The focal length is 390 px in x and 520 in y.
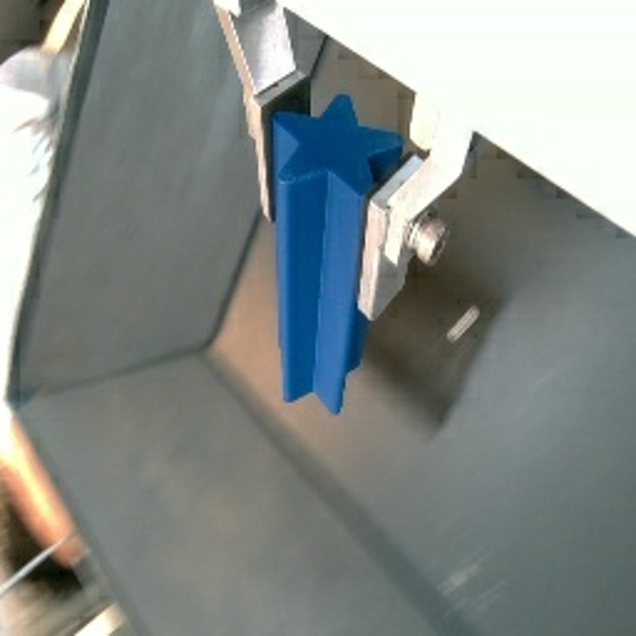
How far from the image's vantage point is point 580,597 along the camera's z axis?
1.065ft

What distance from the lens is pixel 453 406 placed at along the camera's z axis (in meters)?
0.369

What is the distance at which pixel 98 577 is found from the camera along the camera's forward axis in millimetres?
390

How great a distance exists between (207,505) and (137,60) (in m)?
0.359

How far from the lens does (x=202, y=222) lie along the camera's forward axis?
1.503 feet

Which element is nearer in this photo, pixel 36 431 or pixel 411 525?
pixel 411 525

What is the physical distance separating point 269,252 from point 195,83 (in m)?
0.159

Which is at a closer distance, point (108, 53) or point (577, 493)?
point (577, 493)

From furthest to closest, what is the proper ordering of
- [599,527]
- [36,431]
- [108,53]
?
[36,431], [108,53], [599,527]

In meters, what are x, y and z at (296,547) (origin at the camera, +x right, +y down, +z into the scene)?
(-0.014, 0.178, 0.399)

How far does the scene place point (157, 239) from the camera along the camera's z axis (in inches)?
17.94

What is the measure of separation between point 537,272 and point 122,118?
0.426 meters

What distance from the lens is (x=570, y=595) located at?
1.075 ft

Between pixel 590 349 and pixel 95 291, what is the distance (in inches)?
20.19

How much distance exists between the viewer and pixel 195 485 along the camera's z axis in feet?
1.411

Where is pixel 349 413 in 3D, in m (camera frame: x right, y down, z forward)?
(0.042, 0.078, 0.422)

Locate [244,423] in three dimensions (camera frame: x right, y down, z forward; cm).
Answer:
(-7.9, 9.5, 46.4)

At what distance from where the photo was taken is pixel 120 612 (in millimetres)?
376

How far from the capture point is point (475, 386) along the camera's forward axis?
0.361m

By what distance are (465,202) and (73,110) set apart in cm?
40.8

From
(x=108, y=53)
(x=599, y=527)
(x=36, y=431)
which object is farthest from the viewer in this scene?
(x=36, y=431)

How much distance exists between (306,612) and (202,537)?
0.399 feet
